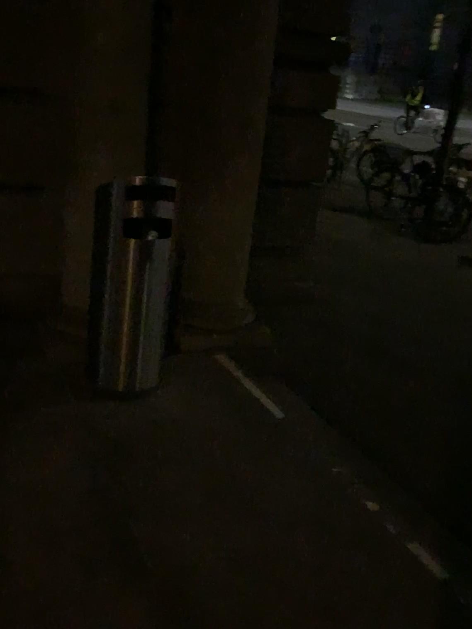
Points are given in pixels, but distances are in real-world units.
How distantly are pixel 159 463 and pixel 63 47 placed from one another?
2.15 m

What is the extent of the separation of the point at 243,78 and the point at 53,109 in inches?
42.7

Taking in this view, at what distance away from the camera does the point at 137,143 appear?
321cm

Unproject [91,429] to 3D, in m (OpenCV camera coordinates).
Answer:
(-0.62, 0.49, 2.81)

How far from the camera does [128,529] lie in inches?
88.2

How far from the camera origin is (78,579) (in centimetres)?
200

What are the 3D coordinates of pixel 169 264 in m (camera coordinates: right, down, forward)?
(-0.34, -0.25, 3.37)

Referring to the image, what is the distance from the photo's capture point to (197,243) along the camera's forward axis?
3.66 m

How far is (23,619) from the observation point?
1.84m

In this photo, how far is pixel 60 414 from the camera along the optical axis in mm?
2886

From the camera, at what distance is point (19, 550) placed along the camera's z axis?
2079 mm

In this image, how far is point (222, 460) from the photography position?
271cm

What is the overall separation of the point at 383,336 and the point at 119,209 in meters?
2.56

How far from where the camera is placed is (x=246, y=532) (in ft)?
7.57

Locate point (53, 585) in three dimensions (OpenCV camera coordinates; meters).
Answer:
(-0.54, 0.81, 1.97)
